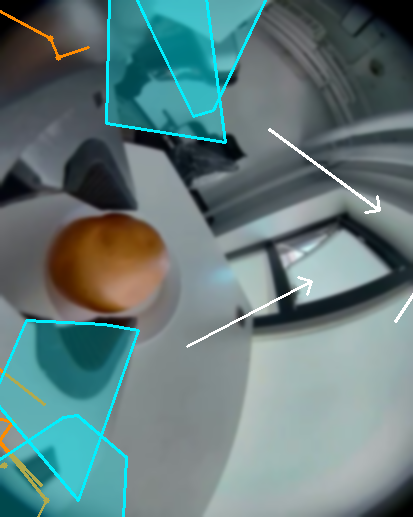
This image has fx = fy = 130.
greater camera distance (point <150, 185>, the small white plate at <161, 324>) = point <150, 185>
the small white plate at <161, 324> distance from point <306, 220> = 1513 millimeters
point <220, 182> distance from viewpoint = 2062 millimeters
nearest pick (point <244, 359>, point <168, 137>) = point <244, 359>
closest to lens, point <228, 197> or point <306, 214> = point <306, 214>
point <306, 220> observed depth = 1119 millimeters
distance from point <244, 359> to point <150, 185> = 467 millimeters
